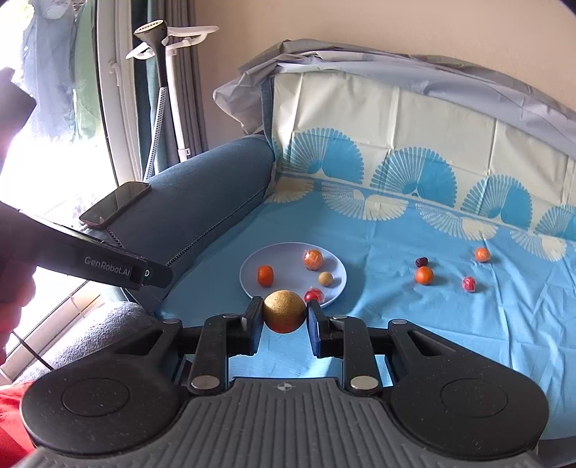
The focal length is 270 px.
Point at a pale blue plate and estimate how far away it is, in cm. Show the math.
Pixel: (284, 257)
Endpoints: (242, 265), (346, 279)
Apparent size = √((346 − 242)² + (279 − 265)²) = 105 px
Physical size ≈ 19.2 cm
Depth = focal length × physical size / apparent size = 270 × 19.2 / 105 = 49.4 cm
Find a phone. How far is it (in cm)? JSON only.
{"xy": [107, 210], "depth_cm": 40.2}
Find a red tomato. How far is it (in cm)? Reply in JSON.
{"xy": [265, 272], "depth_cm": 46.5}
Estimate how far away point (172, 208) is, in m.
0.487
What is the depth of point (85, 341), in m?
0.262
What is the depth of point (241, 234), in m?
0.609
